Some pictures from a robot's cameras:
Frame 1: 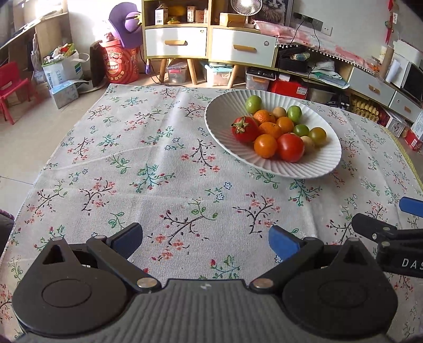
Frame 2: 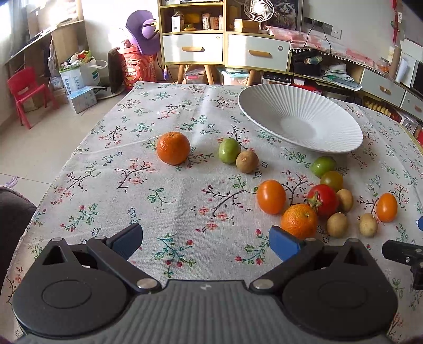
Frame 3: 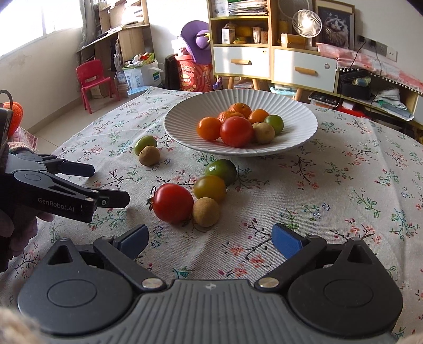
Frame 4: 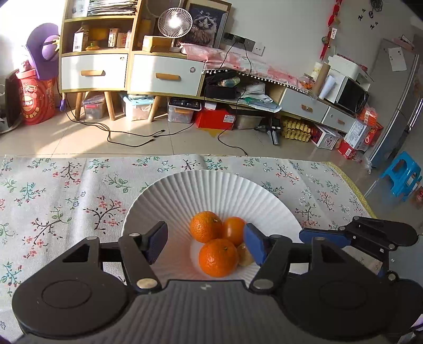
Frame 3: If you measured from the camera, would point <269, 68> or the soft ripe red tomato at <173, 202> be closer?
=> Closer: the soft ripe red tomato at <173, 202>
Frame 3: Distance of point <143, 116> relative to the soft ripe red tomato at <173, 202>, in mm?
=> About 270 mm, straight-line.
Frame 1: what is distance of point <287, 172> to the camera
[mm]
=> About 204 mm.
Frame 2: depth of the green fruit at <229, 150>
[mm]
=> The depth is 231 mm.
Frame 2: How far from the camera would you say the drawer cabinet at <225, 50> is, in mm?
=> Roughly 945 mm from the viewpoint.
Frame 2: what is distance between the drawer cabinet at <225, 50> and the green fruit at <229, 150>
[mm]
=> The distance is about 1009 mm.
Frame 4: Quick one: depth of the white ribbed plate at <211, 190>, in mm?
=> Its depth is about 257 mm.
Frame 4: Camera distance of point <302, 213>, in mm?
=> It's about 307 mm away.
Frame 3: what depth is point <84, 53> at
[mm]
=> About 1598 mm from the camera.
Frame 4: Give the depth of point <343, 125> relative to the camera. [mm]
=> Roughly 1377 mm from the viewpoint.
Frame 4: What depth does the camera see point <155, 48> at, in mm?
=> Around 761 mm.
